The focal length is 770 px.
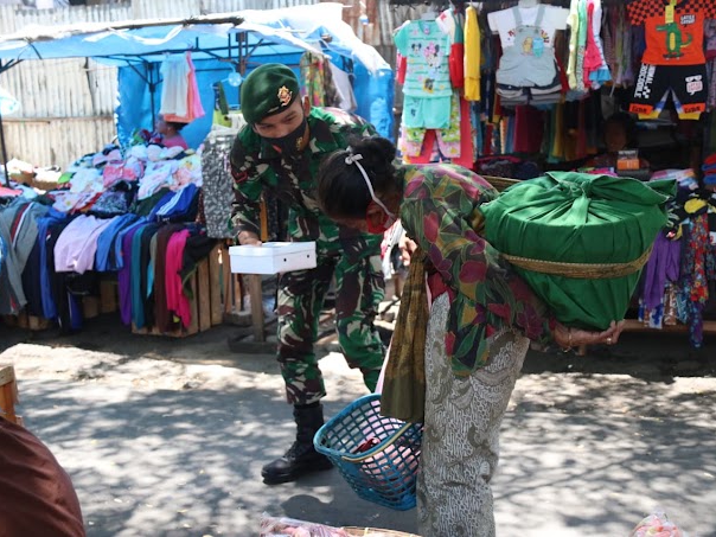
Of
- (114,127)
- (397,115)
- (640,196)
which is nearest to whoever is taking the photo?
(640,196)

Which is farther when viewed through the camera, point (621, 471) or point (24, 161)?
point (24, 161)

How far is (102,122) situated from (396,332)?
12.1 metres

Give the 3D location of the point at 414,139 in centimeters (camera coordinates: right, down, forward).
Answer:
(48, -109, 653)

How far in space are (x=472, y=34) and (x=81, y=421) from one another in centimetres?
401

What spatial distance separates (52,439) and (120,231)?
2.53 meters

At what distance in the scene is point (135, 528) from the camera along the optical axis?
133 inches

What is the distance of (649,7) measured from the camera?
18.3ft

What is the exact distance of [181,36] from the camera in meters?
7.86

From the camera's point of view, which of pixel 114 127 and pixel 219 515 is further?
pixel 114 127

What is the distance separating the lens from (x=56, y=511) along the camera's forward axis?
199 cm

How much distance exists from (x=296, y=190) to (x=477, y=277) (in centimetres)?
169

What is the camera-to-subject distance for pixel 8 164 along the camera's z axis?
12.6 metres

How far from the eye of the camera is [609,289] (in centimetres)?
202

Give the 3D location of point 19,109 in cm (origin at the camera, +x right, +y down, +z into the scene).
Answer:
(-616, -289, 1411)

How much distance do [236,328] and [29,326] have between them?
1.95 m

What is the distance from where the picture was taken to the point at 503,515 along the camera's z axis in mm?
3382

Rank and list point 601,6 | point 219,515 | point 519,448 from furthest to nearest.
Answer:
point 601,6 > point 519,448 > point 219,515

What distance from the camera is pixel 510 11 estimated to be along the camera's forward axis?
5.83 meters

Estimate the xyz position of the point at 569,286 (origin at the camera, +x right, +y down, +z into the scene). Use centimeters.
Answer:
(55, 5, 201)

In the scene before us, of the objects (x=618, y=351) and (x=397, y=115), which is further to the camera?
(x=397, y=115)

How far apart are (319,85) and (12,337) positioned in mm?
3909

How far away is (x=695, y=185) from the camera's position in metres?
5.75
